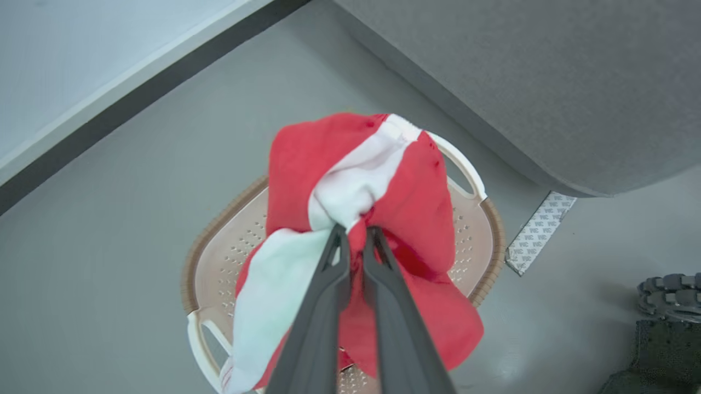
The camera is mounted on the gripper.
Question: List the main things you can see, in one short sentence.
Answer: There is a red and white cloth, a dark two-fingered gripper, a beige basket with white handles, a large gray object and a gray floor.

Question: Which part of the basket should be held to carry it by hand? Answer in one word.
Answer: Handles

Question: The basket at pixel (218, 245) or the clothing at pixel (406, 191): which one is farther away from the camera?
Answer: basket

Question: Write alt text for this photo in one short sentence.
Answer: A gripper holds a bunched-up red and white cloth over a beige basket on a gray floor.

